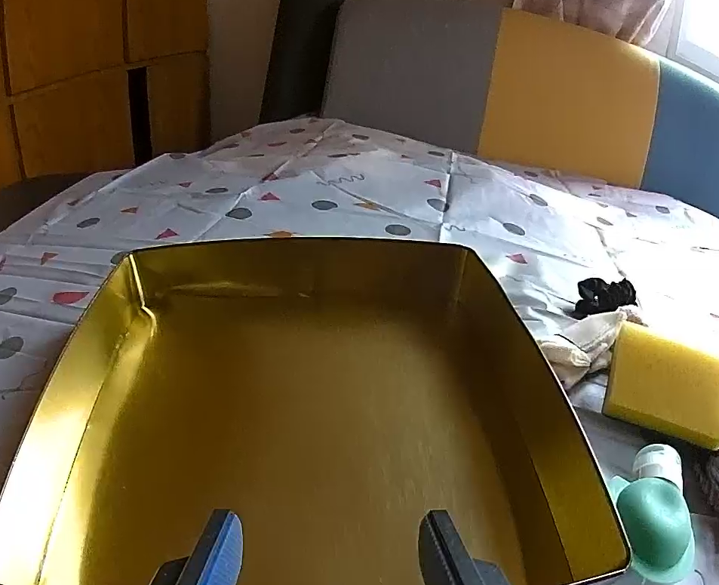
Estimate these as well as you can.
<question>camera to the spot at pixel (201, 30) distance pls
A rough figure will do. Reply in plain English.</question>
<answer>I'd estimate 126cm.</answer>
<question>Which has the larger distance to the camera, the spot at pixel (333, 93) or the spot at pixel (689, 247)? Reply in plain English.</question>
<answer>Farther: the spot at pixel (333, 93)</answer>
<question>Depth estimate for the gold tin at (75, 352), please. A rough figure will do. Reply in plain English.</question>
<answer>It's roughly 24cm from the lens.</answer>
